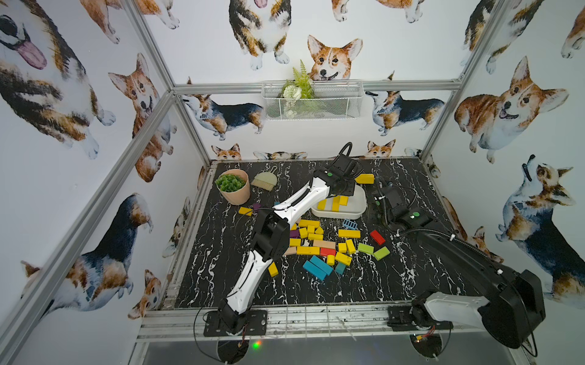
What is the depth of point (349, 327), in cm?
74.4
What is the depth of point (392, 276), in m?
0.852
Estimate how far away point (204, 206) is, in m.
1.067
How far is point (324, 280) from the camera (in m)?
0.843
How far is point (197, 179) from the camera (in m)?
1.190
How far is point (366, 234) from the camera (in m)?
0.959
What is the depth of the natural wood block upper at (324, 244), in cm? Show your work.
Endpoints: (313, 242), (336, 245)
Real size: about 9.2 cm
Size in the image = sqrt((336 - 313)^2 + (245 - 242)^2) = 23 px
Focal length: about 230 px
Distance = focal length * real size / size in the image = 230 * 9.2 / 23 = 92.0 cm
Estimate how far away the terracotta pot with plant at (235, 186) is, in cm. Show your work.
Endpoints: (222, 195), (248, 177)
Real size: about 13.3 cm
Size in the image = sqrt((248 - 222)^2 + (195 - 177)^2) = 32 px
Distance = focal length * real size / size in the image = 230 * 13.3 / 32 = 95.6 cm
